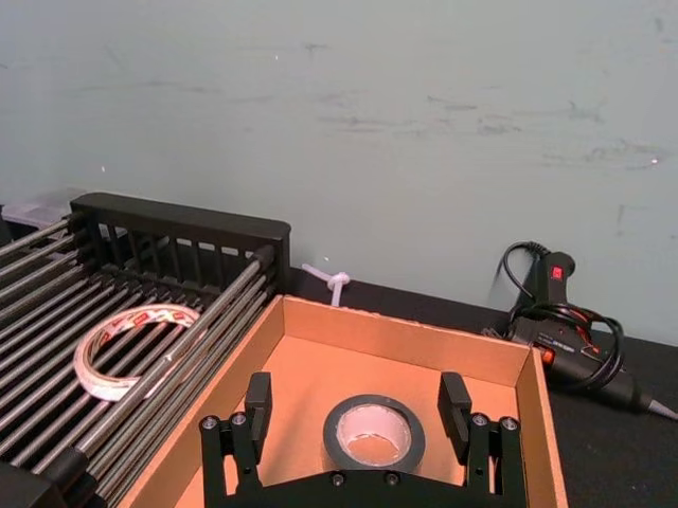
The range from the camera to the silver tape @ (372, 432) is 26.9 cm.
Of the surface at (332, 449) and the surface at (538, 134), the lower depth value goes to the surface at (332, 449).
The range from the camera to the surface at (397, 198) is 38.8 cm.
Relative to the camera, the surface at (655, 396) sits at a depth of 30.6 cm.
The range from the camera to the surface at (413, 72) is 33.4 cm.
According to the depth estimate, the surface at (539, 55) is 30.2 cm from the camera.
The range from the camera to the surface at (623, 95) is 29.8 cm.
